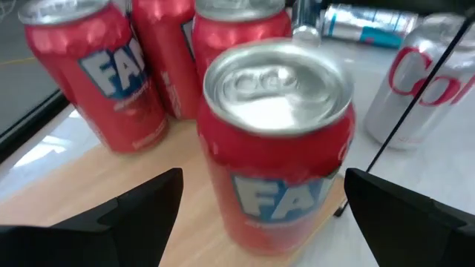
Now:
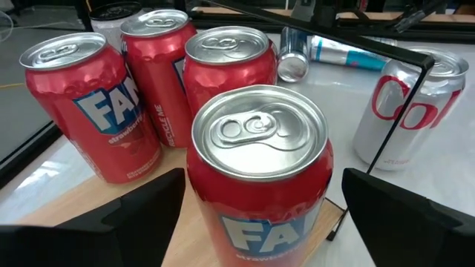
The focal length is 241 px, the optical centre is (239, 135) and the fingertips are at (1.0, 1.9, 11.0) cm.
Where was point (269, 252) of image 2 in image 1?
[280, 219]
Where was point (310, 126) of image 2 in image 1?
[332, 85]
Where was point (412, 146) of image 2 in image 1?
[428, 124]
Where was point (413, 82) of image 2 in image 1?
[438, 53]
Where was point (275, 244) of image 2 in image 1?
[288, 210]
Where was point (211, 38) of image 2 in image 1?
out of view
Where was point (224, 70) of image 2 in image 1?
[237, 29]
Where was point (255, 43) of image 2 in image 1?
[270, 1]
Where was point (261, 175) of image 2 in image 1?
[278, 130]
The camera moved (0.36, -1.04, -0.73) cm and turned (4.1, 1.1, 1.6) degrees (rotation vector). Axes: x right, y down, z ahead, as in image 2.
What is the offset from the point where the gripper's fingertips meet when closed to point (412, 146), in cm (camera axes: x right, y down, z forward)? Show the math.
Match in image 1: (428, 124)
Lens distortion: small
Without the rotation = (428, 124) rotated by (-4.1, -1.1, -1.6) degrees = (420, 136)
Disparity in y = 136 - 146 = -10 px
Pixels from centre = 136 - 135 = 1 px
Depth = (focal length * move down - pixels from centre * move ahead) / disparity = (241 * (-1.04) - 1 * (-0.73)) / (-10) = (-250.64 - (-0.73)) / (-10) = -249.91 / (-10) = 25.0 cm
Right of the camera ~ 18.1 cm
Down from the camera ~ 1.1 cm
Offset = (right, down, depth) - fingertips = (18.1, 1.1, 25.0) - (1.0, 1.9, 11.0) = (17.1, -0.8, 14.0) cm
Between the fingers? no
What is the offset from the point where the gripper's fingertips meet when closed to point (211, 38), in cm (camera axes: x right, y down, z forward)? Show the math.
Match in image 1: out of view, so can't triangulate
Estimated depth ~ 15.8 cm
Right of the camera = (x - centre x) * depth / focal length = (211 - 239) * 15.8 / 241 = -1.8 cm
Down from the camera = (y - centre y) * depth / focal length = (38 - 135) * 15.8 / 241 = -6.4 cm
Offset = (right, down, depth) - fingertips = (-1.8, -6.4, 15.8) - (1.0, 1.9, 11.0) = (-2.8, -8.3, 4.8) cm
Between the fingers? no
